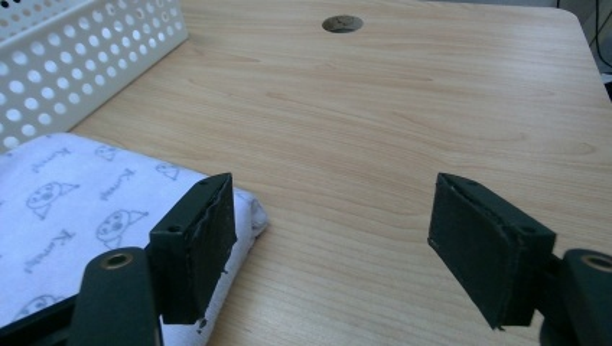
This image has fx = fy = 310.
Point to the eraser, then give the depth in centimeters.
I'd need a view that shows the eraser, and this one doesn't.

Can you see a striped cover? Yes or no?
No.

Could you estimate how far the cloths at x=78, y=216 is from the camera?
18.3 cm.

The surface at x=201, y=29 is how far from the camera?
40.1 cm.

